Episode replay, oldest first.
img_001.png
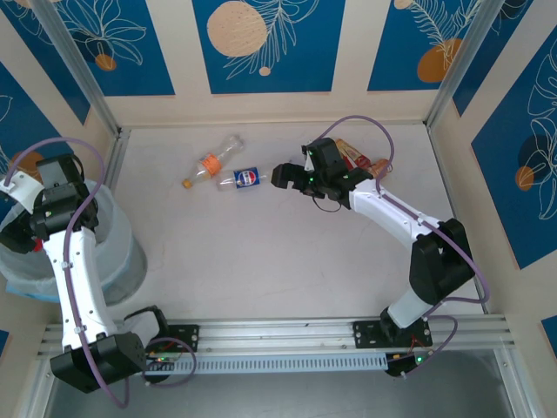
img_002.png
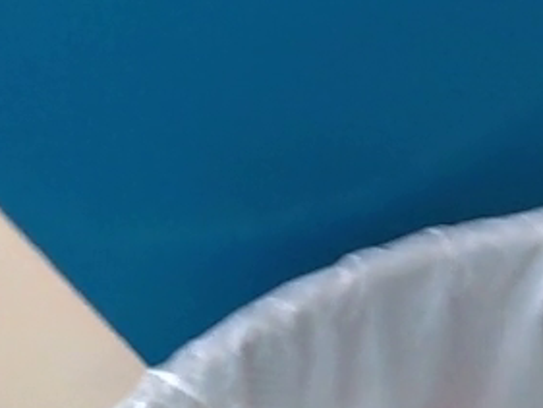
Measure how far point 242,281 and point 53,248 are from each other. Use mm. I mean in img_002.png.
45
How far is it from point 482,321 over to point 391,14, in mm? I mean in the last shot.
79
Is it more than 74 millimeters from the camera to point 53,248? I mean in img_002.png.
yes
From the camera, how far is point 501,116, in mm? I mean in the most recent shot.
169
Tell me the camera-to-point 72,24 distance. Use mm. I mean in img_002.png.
143
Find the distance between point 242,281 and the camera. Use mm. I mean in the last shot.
193
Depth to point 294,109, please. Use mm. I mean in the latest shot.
160
